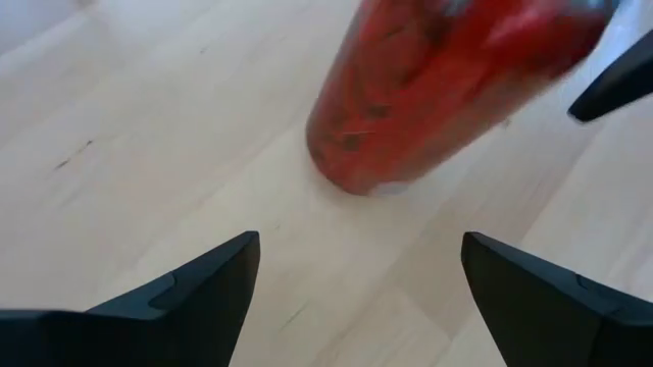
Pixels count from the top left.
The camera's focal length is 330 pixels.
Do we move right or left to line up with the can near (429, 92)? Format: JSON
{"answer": "right"}
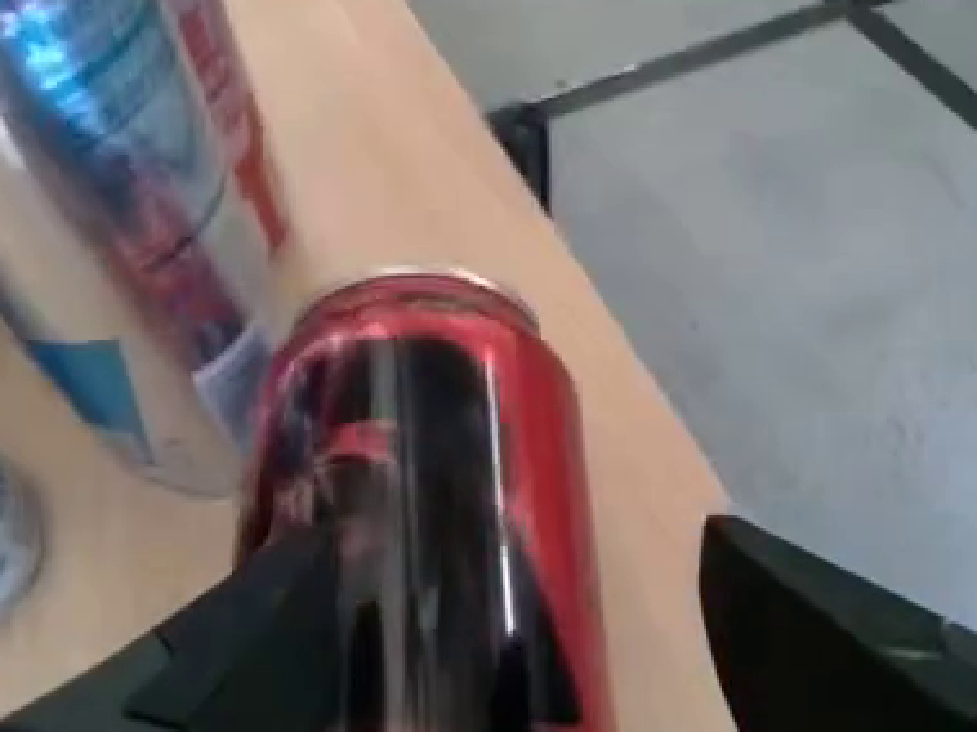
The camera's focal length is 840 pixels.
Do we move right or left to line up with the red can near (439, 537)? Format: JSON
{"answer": "left"}
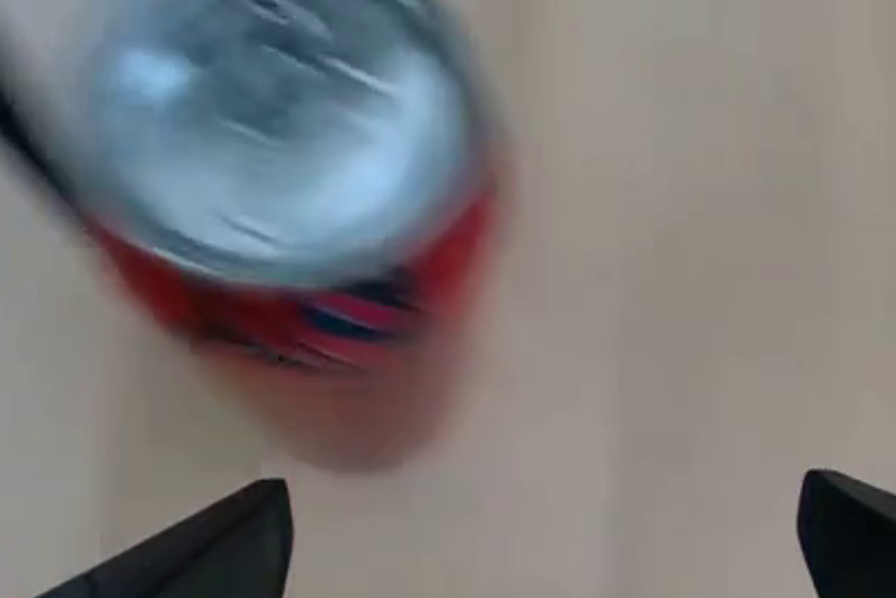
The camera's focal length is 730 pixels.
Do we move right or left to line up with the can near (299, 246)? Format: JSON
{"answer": "left"}
